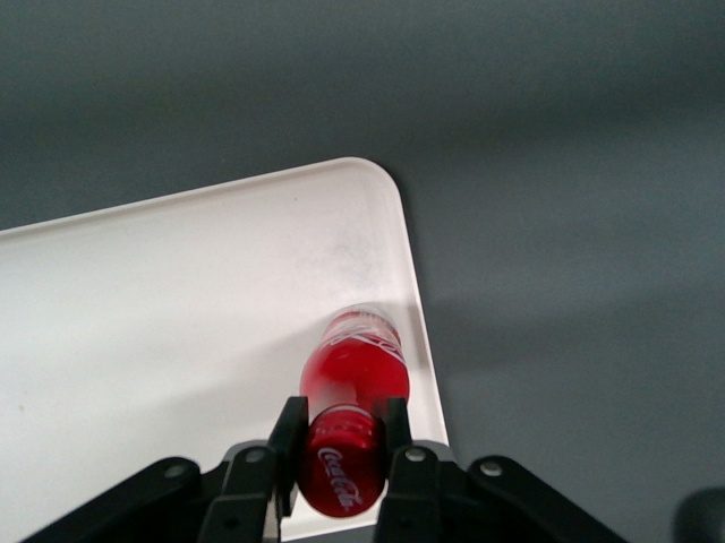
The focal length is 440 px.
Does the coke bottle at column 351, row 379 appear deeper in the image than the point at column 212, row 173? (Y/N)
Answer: N.
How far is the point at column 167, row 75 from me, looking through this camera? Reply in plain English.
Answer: Around 12 inches.
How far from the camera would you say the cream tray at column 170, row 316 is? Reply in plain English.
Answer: The camera is 12 inches from the cream tray at column 170, row 316.
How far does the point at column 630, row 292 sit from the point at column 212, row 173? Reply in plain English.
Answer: The distance is about 12 inches.
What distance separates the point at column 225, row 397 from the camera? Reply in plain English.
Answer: Close to 13 inches.
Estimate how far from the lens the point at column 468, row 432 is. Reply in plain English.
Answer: I'd estimate 13 inches.
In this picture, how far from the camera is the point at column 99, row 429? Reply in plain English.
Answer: It's about 13 inches away.
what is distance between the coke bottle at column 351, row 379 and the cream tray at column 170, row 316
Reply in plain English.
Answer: They're about 8 inches apart.
